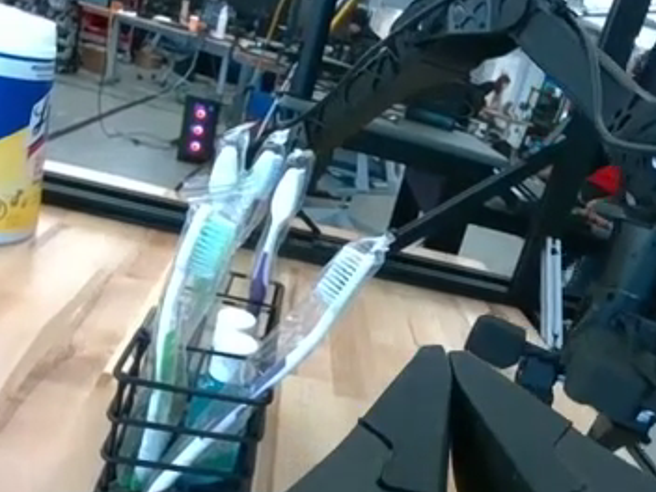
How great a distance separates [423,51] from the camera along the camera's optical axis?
52.4 cm

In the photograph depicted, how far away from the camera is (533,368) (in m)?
0.428

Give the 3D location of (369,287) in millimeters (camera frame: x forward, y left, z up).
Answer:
(825, -59, -58)

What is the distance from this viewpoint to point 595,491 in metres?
0.055

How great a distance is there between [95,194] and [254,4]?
4.356m

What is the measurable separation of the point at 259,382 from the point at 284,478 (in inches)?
5.10

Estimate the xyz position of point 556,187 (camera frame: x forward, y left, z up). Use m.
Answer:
(0.838, -0.327, 0.084)

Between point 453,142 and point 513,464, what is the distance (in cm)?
136.9

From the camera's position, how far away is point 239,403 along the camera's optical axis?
1.112ft

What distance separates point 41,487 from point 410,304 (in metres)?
0.518

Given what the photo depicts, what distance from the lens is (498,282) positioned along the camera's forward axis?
934mm

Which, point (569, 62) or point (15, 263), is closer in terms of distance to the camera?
point (569, 62)

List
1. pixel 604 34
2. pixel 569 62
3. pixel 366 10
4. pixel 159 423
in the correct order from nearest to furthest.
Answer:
1. pixel 159 423
2. pixel 569 62
3. pixel 604 34
4. pixel 366 10

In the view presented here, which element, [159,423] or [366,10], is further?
[366,10]

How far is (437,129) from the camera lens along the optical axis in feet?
4.914

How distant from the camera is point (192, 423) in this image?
0.344 meters

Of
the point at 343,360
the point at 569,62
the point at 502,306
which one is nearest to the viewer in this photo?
the point at 569,62

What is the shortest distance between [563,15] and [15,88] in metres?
0.492

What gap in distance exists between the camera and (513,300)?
2.925 feet

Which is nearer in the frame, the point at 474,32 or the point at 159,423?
the point at 159,423

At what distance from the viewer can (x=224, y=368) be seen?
1.157ft

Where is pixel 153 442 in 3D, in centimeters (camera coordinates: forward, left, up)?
(33.9, 9.5, -10.8)

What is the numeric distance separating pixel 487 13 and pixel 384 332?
36.5 cm
